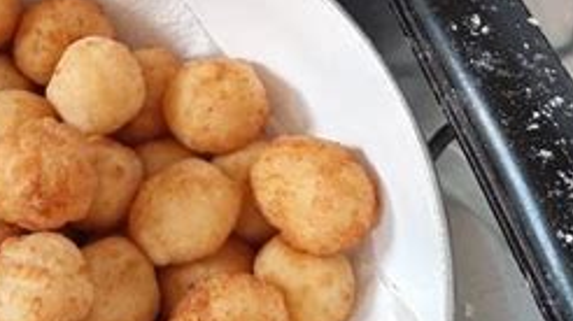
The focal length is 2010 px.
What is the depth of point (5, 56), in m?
0.688
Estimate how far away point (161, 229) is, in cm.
63.1
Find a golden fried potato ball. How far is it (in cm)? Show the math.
Position in the image: (315, 194)
Edges: (262, 152), (366, 233)
Span in the image = √((366 - 262)² + (233 - 152)²) = 132 px
Actual span ≈ 4.1 cm
Distance = focal length · actual span / span in the image = 2010 · 4.1 / 132 = 62.4 cm
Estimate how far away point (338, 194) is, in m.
0.615
